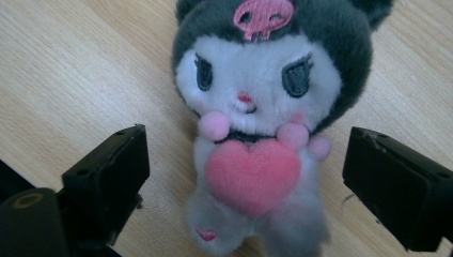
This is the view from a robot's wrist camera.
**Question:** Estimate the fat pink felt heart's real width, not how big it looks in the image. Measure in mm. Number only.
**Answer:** 27

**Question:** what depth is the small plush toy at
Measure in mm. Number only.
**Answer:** 74

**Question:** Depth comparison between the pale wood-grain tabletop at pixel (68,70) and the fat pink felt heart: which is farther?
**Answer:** pale wood-grain tabletop

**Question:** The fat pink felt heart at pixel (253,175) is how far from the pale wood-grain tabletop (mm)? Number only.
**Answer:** 110

